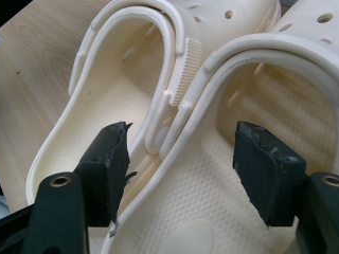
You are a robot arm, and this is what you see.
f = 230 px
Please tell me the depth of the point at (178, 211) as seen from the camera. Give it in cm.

17.1 centimeters

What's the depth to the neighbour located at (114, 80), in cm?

21.2 centimeters

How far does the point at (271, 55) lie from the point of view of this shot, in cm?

9.6 centimeters

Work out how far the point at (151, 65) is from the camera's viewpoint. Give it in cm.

22.5 centimeters

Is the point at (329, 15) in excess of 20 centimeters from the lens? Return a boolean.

False

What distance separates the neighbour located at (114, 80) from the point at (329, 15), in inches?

6.6 inches

